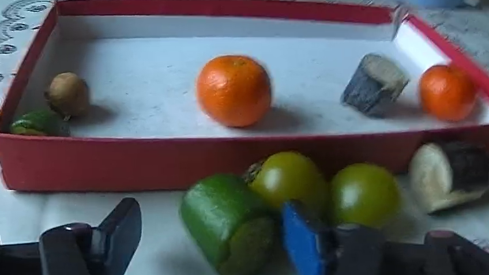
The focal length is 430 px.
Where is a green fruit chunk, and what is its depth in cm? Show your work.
Pixel: (232, 225)
Edge pixels: (199, 247), (264, 201)
Span in the image = √((264 − 199)² + (247 − 201)²) = 80 px
True span ≈ 3.0 cm
Depth = focal length × true span / span in the image = 430 × 3.0 / 80 = 16.1 cm
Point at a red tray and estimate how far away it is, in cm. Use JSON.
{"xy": [139, 53], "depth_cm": 32.4}
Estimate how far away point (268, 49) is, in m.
0.348
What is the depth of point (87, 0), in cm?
33.0
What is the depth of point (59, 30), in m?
0.327
